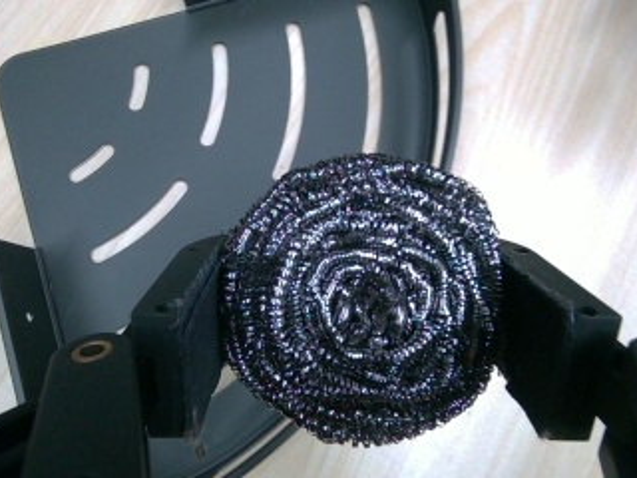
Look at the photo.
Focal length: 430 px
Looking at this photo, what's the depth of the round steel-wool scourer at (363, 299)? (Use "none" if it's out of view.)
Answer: ~3.2 inches.
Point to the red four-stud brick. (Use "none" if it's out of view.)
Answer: none
